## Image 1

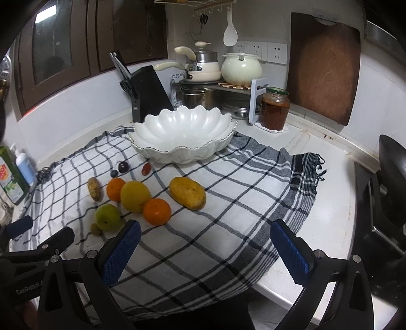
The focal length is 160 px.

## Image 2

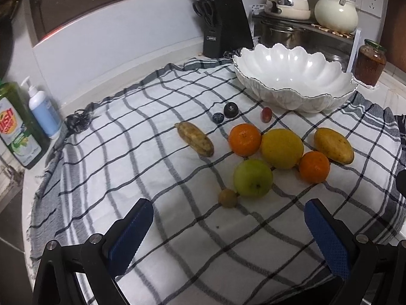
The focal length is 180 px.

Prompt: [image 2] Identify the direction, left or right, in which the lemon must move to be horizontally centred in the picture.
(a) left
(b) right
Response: a

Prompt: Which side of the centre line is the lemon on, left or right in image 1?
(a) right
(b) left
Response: b

